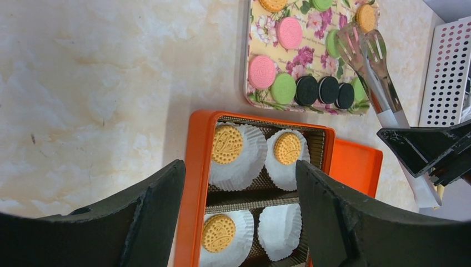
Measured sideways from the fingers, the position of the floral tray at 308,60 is 10.8 centimeters right.
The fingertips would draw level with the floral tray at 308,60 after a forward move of 24.8 centimeters.
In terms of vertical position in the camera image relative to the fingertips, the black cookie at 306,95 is further up.
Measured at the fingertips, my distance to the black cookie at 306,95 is 25.3 centimeters.
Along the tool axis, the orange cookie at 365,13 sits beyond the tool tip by 36.5 centimeters.
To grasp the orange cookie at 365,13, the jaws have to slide right.
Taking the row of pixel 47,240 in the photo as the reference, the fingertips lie above it.
